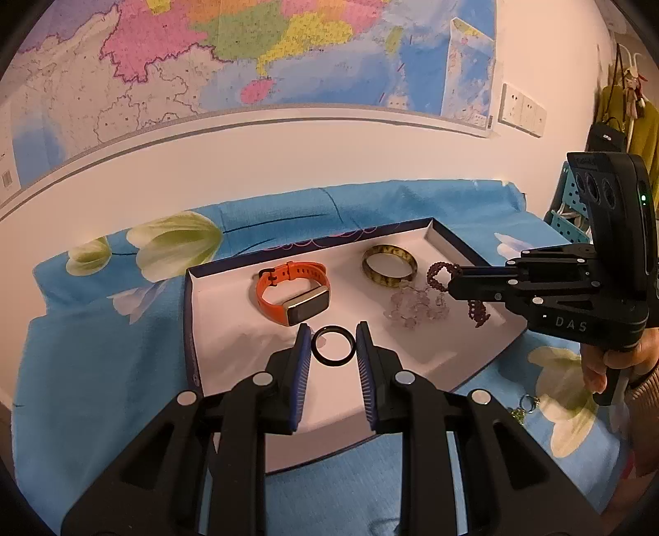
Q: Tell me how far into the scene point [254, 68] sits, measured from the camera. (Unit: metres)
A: About 0.201 metres.
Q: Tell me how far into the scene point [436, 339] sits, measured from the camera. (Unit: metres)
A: About 0.203 metres.
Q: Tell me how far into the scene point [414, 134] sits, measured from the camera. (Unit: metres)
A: About 0.329 metres.
